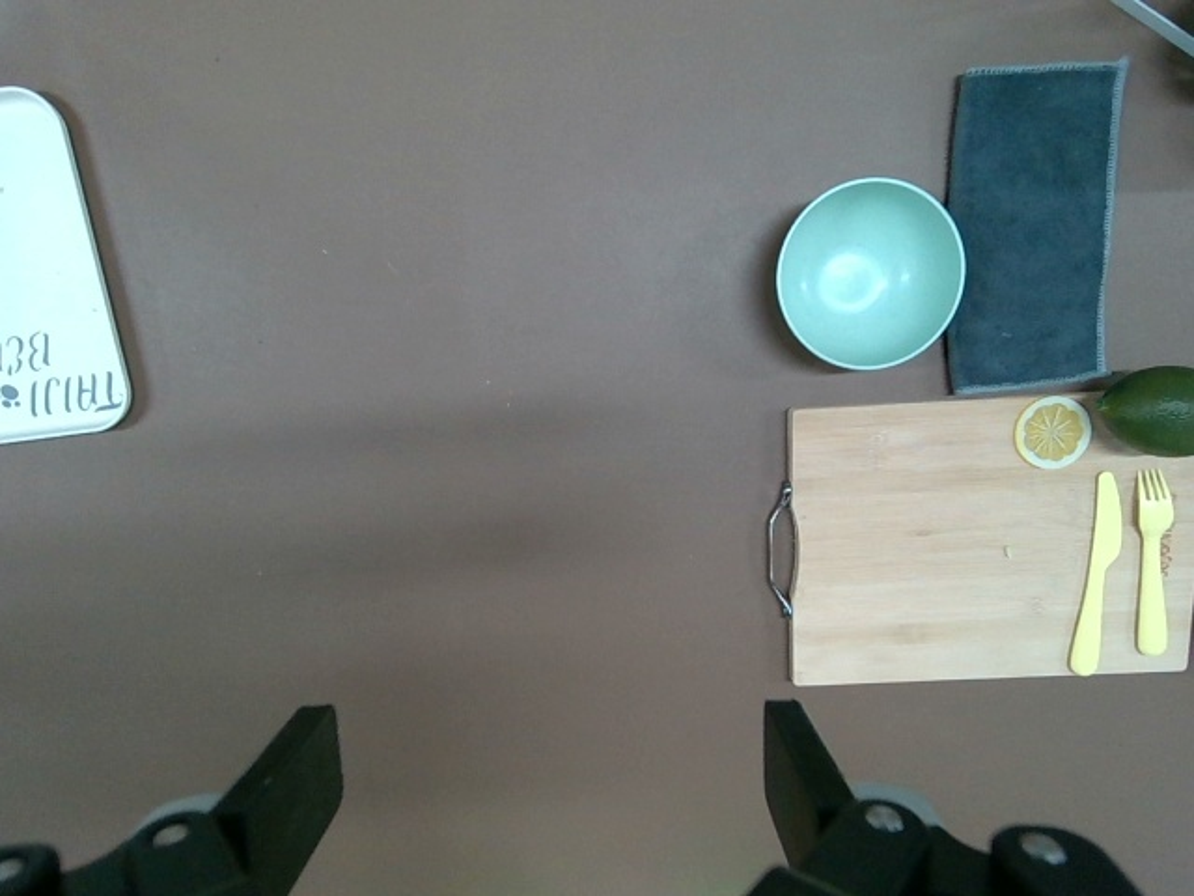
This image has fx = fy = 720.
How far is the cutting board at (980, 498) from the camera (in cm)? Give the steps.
Actual size ≈ 23.5 cm
Endpoints: (977, 400), (988, 678)
Apparent size = √((988 - 977)² + (678 - 400)²) = 278 px
Depth = focal length × actual size / apparent size = 720 × 23.5 / 278 = 60.9 cm
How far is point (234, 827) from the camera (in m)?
0.11
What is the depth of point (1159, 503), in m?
0.57
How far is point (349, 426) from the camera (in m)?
0.59
